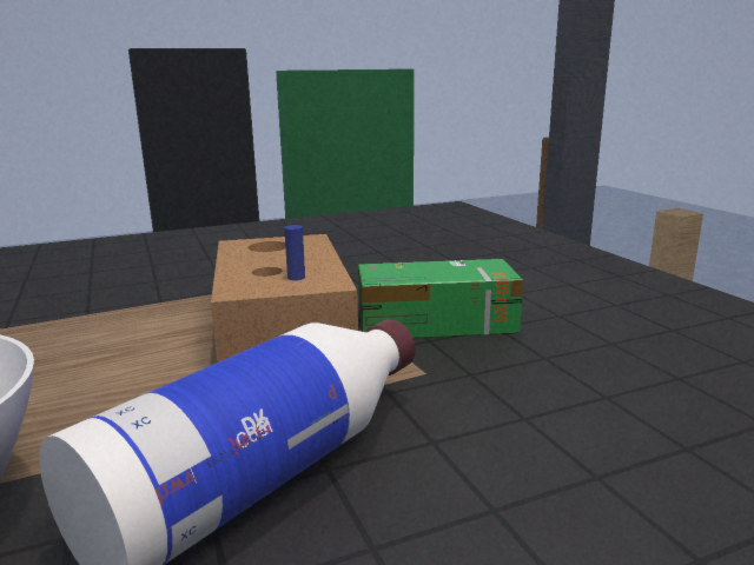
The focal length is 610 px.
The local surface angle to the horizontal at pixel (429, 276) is 0°.
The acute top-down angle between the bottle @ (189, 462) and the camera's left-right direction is 51°.
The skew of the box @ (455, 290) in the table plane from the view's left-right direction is 5°.
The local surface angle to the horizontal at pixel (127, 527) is 75°.
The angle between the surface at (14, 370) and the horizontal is 71°.
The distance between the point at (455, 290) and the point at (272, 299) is 13 centimetres.
